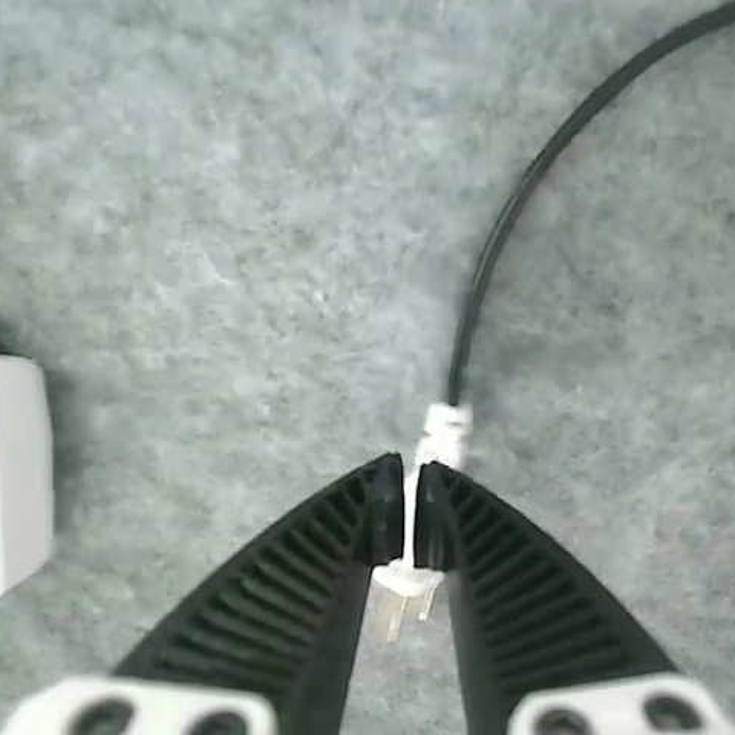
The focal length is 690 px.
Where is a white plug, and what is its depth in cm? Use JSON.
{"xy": [5, 420], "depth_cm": 15.9}
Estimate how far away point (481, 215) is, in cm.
14.4
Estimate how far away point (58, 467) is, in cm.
16.7
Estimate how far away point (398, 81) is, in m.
0.136
